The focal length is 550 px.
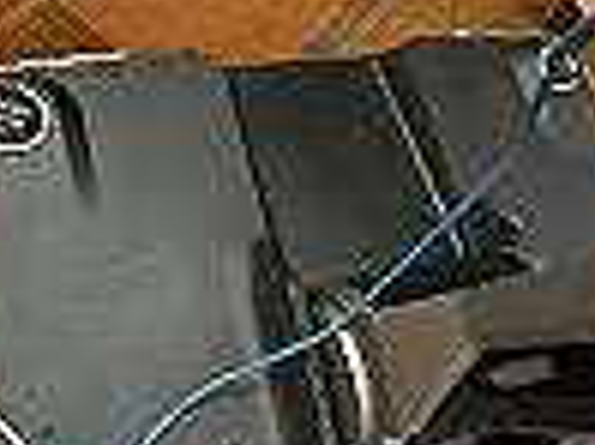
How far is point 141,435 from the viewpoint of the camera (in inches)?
14.47

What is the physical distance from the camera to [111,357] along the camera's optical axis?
38.3 centimetres

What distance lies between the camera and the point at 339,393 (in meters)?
0.349

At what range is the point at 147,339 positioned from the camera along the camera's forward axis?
1.283 feet

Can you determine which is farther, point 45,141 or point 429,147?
point 429,147

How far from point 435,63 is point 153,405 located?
41.5cm

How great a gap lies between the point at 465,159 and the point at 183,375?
1.063 feet

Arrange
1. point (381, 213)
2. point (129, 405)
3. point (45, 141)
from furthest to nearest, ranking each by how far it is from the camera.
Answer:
point (381, 213)
point (45, 141)
point (129, 405)

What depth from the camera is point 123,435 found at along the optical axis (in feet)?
1.201

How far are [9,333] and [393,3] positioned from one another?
0.794 m

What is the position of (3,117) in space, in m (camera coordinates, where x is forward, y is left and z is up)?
(0.409, 0.213, 0.076)

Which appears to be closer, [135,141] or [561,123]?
[135,141]

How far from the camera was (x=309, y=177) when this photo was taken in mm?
503

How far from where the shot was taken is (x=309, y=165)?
20.04 inches

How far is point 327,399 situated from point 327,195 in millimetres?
198

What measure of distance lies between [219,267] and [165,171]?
0.293ft

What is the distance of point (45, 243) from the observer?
1.311ft

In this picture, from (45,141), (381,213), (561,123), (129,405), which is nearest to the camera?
(129,405)

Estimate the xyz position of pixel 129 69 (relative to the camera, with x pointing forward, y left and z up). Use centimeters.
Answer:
(46.3, 13.9, 12.7)

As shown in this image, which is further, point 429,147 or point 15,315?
point 429,147

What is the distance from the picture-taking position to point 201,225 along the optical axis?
1.404ft

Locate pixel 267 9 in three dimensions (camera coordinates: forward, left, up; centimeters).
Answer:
(85.2, 4.5, 32.9)

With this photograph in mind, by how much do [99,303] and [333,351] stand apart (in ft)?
0.564
